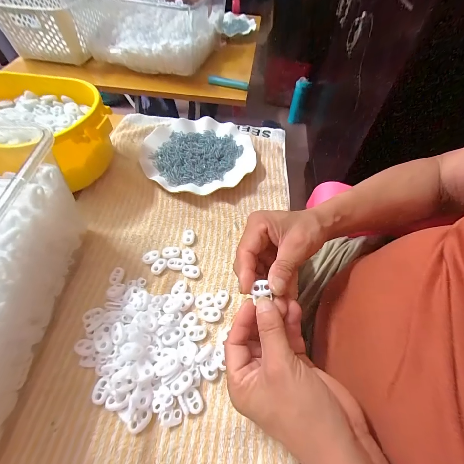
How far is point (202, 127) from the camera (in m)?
0.412
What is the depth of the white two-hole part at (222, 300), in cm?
29.0
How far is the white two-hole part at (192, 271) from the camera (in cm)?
30.7
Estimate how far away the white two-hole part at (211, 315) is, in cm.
28.0
